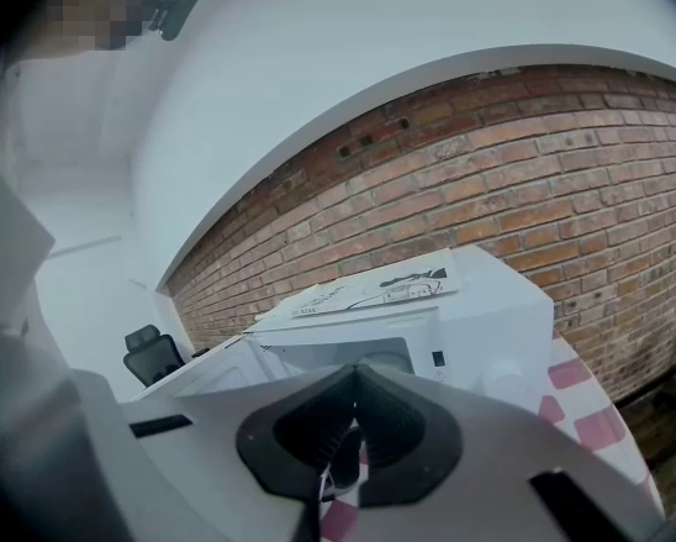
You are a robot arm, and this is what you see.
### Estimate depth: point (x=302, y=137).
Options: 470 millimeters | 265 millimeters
470 millimeters

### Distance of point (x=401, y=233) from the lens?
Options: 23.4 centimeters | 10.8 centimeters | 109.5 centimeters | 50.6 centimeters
50.6 centimeters

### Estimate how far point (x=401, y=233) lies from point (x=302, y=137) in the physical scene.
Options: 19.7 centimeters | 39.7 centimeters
39.7 centimeters

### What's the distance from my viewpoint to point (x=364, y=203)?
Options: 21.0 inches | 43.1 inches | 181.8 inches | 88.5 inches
21.0 inches

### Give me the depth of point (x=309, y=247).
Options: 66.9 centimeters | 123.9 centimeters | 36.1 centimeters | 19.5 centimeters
66.9 centimeters

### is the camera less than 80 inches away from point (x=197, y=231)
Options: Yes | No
Yes

